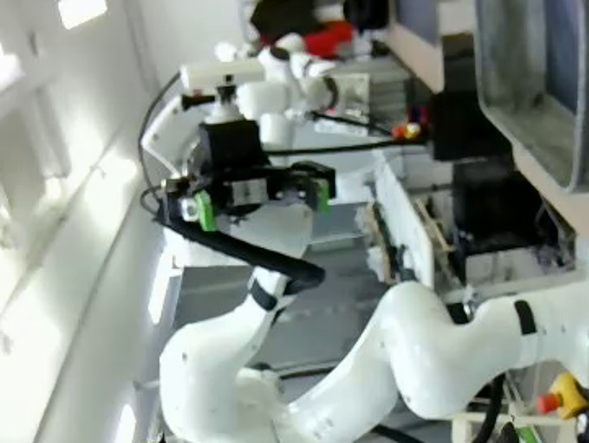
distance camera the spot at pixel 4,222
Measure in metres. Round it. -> 2.7
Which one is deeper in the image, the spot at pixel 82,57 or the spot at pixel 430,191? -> spot at pixel 82,57
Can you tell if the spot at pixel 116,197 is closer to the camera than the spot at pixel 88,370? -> Nope
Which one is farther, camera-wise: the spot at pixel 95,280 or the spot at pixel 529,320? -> spot at pixel 95,280
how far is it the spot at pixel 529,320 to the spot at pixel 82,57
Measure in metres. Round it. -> 4.3
